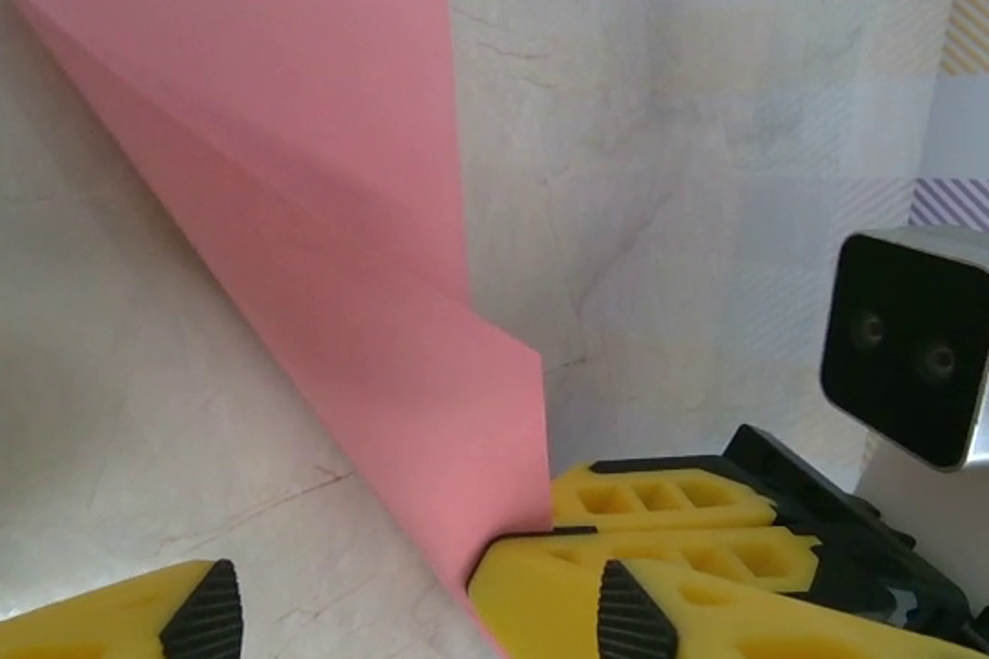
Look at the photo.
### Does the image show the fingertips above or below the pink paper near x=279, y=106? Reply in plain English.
In the image, the fingertips are below the pink paper near x=279, y=106.

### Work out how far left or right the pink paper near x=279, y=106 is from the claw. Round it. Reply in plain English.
Approximately 1 inch to the left.

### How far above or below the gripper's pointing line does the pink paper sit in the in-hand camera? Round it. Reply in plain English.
Target offset 2 inches up.

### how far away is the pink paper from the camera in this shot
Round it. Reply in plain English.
5 inches or so.

